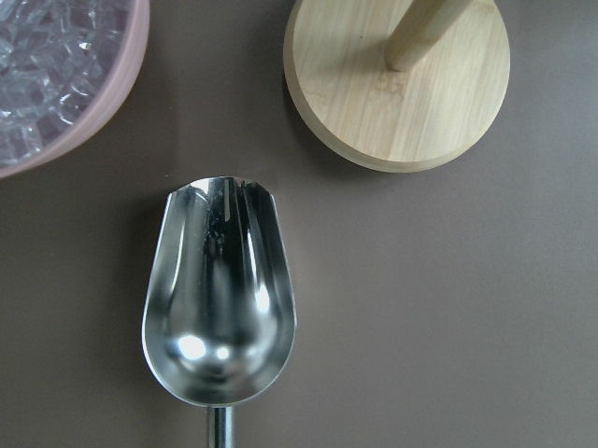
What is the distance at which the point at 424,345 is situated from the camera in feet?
1.040

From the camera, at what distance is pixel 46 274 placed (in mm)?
308

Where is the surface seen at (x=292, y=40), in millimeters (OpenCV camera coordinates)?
(-5, -116, 274)

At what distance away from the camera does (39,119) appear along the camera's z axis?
0.764 feet

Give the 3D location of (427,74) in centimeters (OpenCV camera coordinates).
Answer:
(8.3, -9.7, 28.3)

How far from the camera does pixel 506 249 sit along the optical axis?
12.28 inches

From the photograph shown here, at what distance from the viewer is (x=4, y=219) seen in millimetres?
305

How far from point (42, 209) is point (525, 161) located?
13.54 inches

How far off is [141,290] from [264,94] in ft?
0.541

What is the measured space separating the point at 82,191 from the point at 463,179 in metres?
0.270

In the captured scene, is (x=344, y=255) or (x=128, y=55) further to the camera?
(x=344, y=255)

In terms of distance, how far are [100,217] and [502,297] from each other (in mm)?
294

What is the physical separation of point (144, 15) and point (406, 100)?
0.163 meters

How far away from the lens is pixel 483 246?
0.312 m

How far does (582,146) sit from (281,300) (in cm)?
23.9

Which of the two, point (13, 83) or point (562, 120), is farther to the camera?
point (562, 120)

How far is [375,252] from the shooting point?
311 mm

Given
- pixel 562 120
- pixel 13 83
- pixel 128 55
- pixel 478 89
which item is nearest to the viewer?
pixel 128 55

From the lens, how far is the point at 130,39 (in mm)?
202

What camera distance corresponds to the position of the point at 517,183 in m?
0.309

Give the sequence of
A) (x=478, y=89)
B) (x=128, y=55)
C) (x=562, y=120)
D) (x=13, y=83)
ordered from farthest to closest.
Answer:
1. (x=562, y=120)
2. (x=478, y=89)
3. (x=13, y=83)
4. (x=128, y=55)

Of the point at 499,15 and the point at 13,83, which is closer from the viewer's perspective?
the point at 13,83

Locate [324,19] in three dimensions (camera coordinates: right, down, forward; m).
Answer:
(0.016, -0.130, 0.277)
